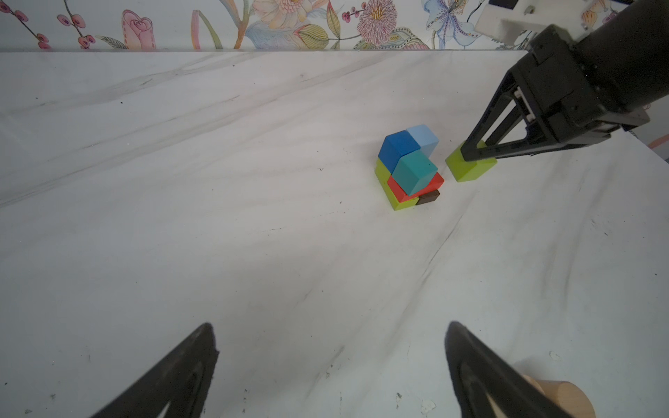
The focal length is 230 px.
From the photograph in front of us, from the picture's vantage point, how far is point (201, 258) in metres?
0.228

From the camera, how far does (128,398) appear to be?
6.1 centimetres

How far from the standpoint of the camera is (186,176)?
0.275 meters

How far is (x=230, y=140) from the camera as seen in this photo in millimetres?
314

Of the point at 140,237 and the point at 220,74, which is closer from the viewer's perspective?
the point at 140,237

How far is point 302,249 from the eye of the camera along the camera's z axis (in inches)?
9.70

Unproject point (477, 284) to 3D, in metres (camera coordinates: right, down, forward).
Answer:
(0.155, 0.081, 0.250)

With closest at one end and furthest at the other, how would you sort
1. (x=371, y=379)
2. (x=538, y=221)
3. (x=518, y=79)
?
(x=518, y=79) → (x=371, y=379) → (x=538, y=221)

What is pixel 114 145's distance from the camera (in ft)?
0.937

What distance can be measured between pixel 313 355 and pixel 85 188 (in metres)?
0.288

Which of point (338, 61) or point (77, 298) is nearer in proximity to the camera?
point (77, 298)

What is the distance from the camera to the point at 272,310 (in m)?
0.212

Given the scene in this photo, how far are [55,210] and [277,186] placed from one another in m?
0.218

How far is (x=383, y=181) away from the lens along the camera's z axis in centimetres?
29.6

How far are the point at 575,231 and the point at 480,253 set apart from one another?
0.150m

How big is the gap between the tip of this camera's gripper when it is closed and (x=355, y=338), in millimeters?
132

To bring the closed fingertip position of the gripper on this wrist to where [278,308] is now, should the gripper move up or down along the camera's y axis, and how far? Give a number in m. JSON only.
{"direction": "down", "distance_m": 0.039}

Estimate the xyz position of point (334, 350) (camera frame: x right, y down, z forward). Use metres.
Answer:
(0.003, 0.119, 0.202)

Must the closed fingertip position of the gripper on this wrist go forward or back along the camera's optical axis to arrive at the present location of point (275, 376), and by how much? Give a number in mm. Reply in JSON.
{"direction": "forward", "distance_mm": 94}

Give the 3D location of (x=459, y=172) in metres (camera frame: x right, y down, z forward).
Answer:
(0.138, -0.030, 0.252)

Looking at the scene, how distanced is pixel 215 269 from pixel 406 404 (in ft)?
0.648

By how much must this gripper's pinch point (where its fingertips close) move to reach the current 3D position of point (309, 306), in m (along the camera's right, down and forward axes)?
(-0.019, 0.039, 0.124)

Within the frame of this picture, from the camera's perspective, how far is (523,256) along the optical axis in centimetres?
27.6

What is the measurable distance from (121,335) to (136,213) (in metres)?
0.111

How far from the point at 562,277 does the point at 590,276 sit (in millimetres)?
37

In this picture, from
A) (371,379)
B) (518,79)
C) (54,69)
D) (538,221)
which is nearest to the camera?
(518,79)
